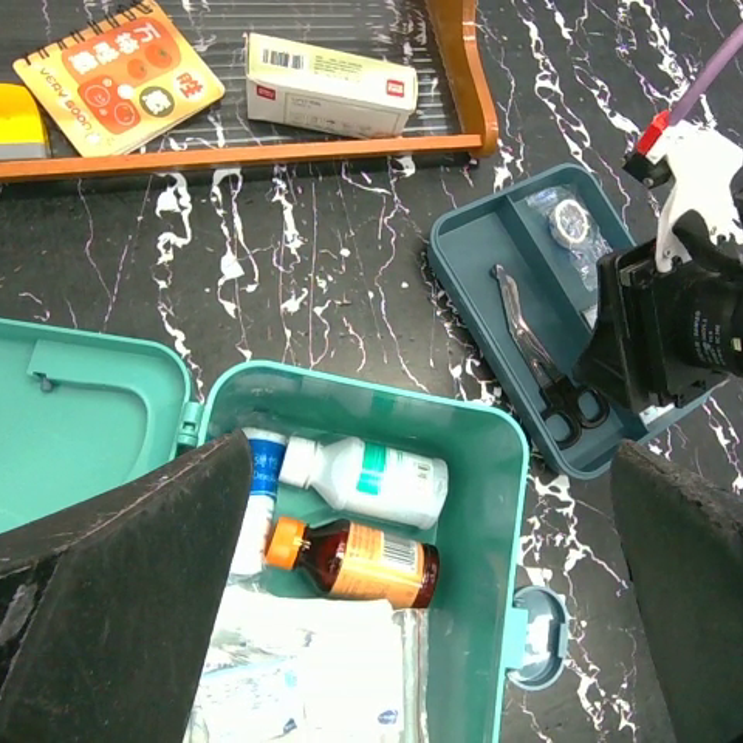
**Question:** If you stood behind the lens, would the white bottle at pixel <375, 480> be on your right compared to the orange booklet?
[a] no
[b] yes
**Answer:** [b] yes

**Question:** After a left-right mirror of this image, would the orange booklet sit in the right or left half?
[a] left
[b] right
**Answer:** [b] right

**Question:** In OpenGL-style texture coordinates with v = 0 at the bottom of the image, which has the greater v, the orange booklet or the orange cap at pixel <288, 533>?
[a] the orange booklet
[b] the orange cap
**Answer:** [a] the orange booklet

